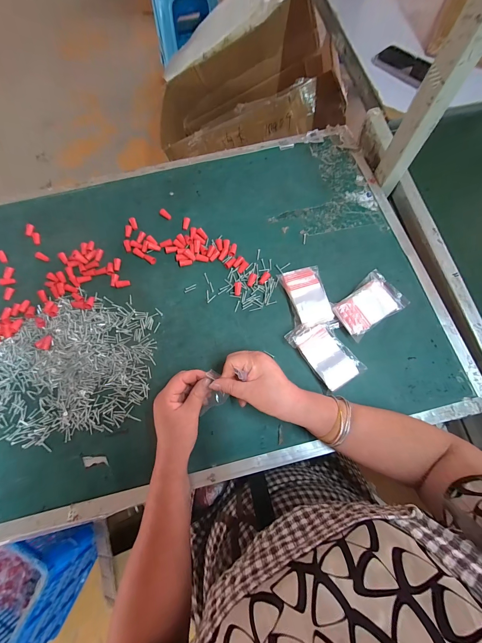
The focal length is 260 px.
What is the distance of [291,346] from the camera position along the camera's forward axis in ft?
1.352

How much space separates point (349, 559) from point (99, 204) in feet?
2.099

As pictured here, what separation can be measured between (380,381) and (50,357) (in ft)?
1.702

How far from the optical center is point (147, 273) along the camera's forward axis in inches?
18.56

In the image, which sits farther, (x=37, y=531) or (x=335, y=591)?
(x=37, y=531)

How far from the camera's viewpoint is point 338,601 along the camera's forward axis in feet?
0.627

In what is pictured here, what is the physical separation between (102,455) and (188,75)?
53.34 inches

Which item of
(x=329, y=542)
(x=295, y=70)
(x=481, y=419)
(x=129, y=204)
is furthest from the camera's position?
(x=295, y=70)

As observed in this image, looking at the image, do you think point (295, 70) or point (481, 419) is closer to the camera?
point (481, 419)

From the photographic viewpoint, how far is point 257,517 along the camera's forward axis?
1.136ft

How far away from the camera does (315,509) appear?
0.938 ft

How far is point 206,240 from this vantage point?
487mm

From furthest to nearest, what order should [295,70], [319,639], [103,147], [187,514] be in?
[103,147] → [295,70] → [187,514] → [319,639]

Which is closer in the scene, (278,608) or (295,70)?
(278,608)

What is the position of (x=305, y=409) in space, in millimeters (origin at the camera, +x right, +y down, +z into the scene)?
(82, 111, 332)

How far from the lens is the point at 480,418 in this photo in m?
0.432

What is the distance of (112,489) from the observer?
370mm

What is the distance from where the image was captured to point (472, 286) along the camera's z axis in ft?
2.456

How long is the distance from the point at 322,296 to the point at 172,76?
120.3 cm

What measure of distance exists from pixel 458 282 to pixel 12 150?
241.3cm

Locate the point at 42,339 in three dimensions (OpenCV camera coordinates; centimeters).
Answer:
(-32.2, 2.9, 42.8)

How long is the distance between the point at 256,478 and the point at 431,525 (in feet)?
0.740

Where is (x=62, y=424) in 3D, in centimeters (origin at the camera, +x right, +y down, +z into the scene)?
(-27.1, 15.6, 39.9)
